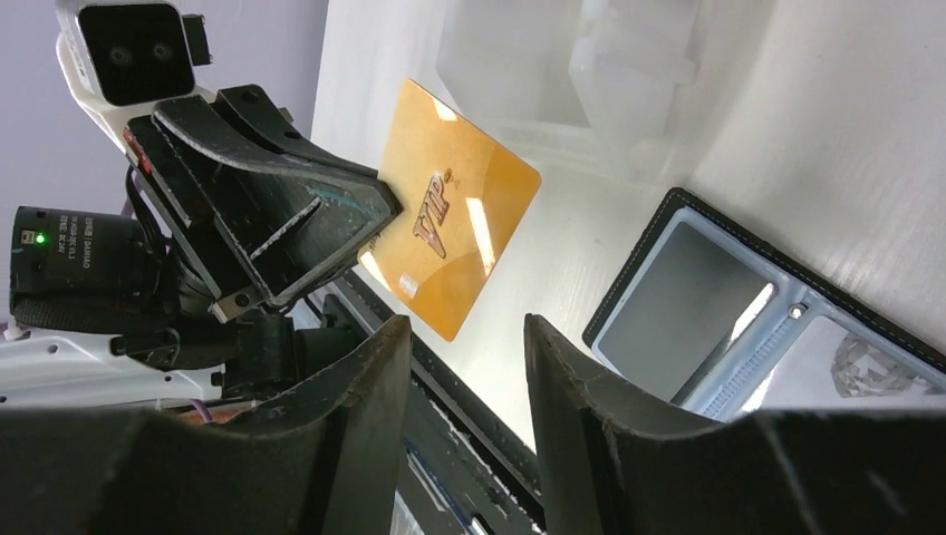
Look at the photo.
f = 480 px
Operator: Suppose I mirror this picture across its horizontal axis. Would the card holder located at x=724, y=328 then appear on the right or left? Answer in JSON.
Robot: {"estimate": "right"}
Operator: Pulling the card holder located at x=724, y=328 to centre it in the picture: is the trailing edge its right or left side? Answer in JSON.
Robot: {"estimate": "right"}
